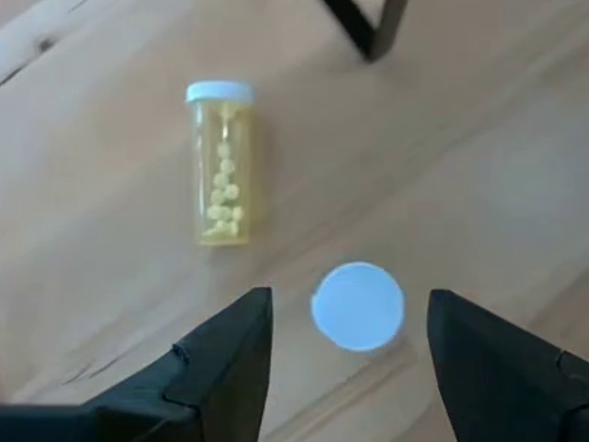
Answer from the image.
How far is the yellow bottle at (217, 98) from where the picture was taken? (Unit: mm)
197mm
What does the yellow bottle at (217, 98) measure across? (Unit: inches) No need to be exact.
1in
